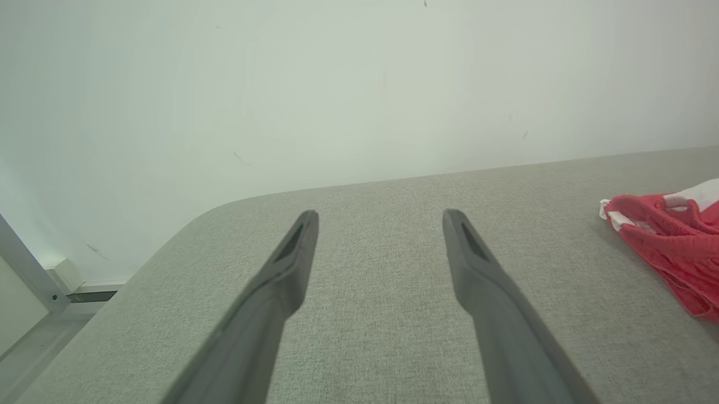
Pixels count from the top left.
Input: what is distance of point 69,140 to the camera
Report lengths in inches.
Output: 27.3 inches
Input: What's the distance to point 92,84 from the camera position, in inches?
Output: 25.1 inches
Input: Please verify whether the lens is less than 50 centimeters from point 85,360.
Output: yes
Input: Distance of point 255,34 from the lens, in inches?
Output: 22.5 inches
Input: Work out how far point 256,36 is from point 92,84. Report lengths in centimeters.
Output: 36.1 centimeters
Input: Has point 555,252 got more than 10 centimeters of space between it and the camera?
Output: yes
